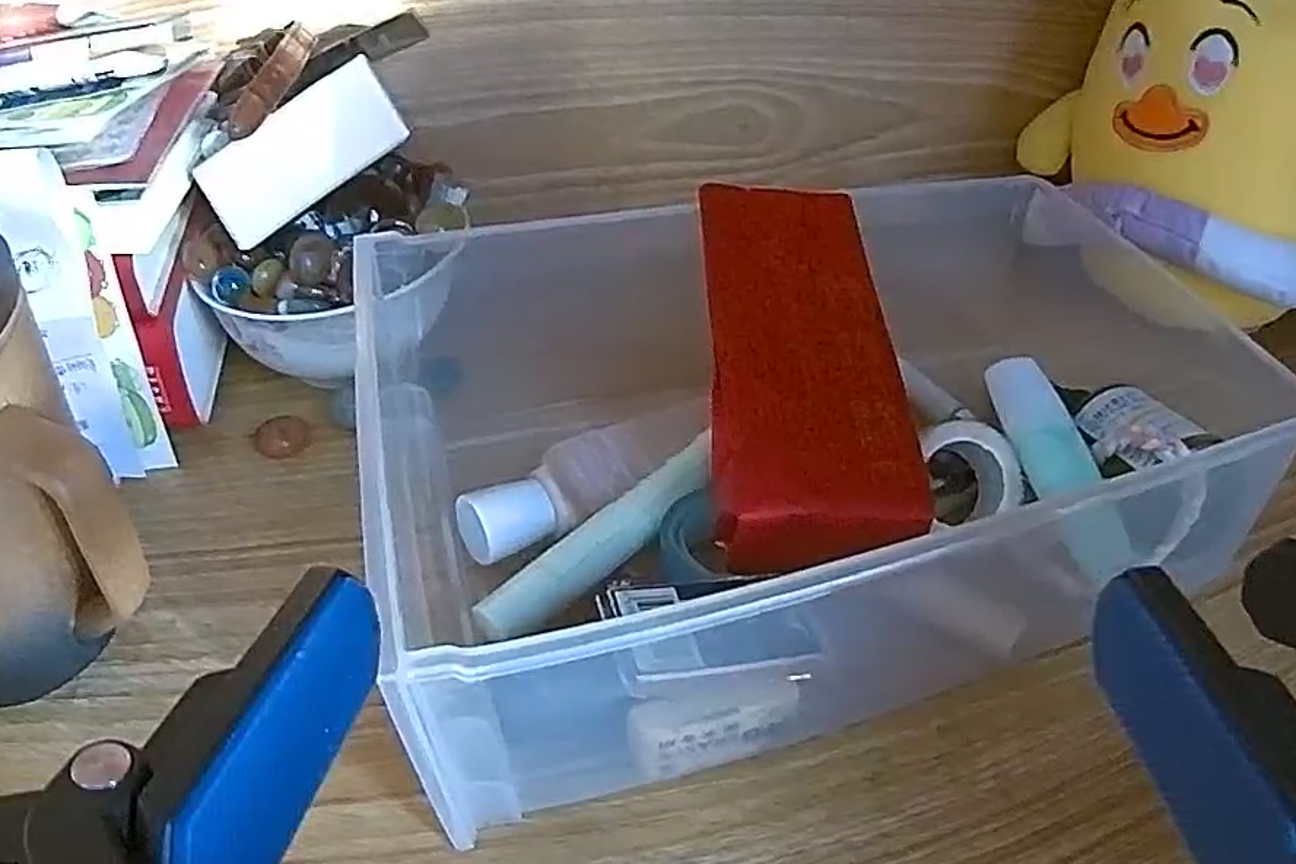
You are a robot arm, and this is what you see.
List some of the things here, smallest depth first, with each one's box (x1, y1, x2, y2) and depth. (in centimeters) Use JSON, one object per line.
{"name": "red box", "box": [699, 184, 933, 574], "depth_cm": 23.4}
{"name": "tape roll", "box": [657, 487, 730, 587], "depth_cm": 24.1}
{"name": "white bottle", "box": [984, 356, 1102, 499], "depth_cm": 24.9}
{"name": "tape roll", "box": [921, 419, 1026, 521], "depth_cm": 25.6}
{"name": "white bottle", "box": [455, 401, 706, 565], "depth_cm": 26.3}
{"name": "white box", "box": [193, 55, 410, 250], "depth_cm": 27.2}
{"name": "bowl", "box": [194, 283, 356, 388], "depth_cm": 28.0}

